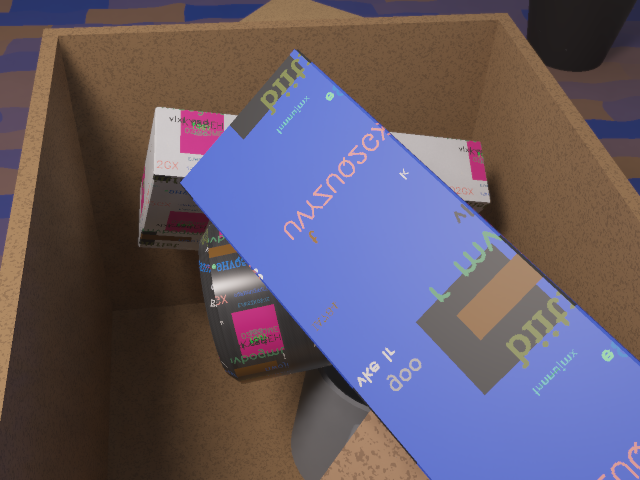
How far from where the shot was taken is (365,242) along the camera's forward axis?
0.261 m

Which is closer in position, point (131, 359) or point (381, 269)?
point (381, 269)

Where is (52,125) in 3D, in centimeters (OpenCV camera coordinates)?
(-12.7, -5.4, 36.9)

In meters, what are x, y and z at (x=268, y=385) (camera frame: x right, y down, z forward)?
(-0.034, 0.097, 0.515)

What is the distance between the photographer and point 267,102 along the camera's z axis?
0.290m

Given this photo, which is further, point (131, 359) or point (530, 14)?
point (530, 14)

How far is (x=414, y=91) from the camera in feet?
1.542

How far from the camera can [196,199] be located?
11.64 inches

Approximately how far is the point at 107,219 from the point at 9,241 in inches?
8.08

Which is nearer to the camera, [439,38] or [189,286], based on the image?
[439,38]

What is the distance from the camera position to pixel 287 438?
1.595 ft

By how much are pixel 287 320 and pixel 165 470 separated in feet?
0.564

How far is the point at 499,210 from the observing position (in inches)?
18.38

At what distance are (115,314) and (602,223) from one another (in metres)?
0.346

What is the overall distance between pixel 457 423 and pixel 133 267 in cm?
34.1

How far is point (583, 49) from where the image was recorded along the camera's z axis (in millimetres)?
817

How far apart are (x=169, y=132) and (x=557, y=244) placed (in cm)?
20.3

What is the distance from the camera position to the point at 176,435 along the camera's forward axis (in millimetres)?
484

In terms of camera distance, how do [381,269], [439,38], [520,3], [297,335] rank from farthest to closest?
[520,3]
[439,38]
[297,335]
[381,269]

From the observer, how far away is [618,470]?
8.43 inches

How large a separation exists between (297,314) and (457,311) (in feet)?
0.185

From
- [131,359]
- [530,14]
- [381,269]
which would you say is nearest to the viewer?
[381,269]

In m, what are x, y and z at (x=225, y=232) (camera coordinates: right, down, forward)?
(-0.035, -0.003, 0.287)
